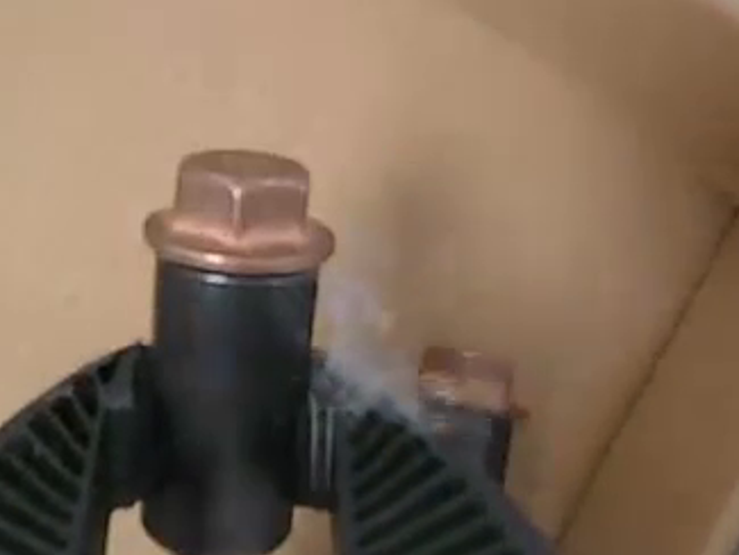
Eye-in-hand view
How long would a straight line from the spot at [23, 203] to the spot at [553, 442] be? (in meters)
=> 0.116
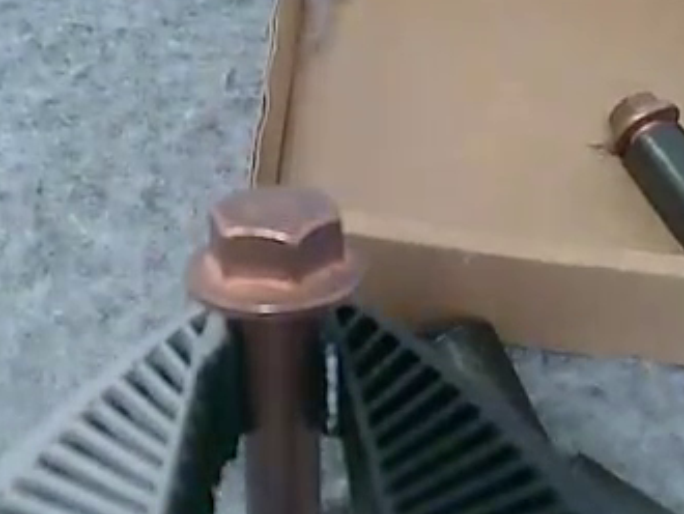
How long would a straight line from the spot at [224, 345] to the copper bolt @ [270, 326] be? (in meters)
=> 0.006
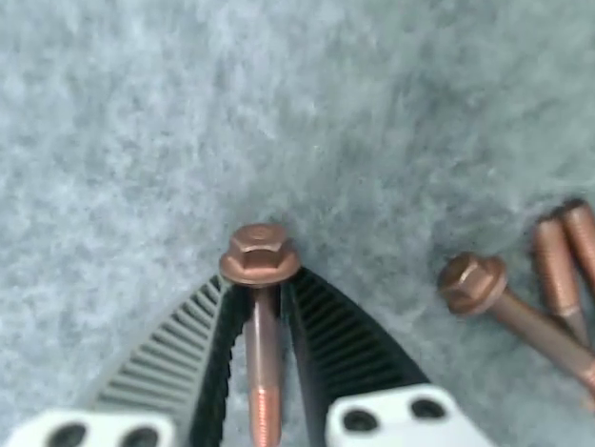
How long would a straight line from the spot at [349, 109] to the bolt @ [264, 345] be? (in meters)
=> 0.070
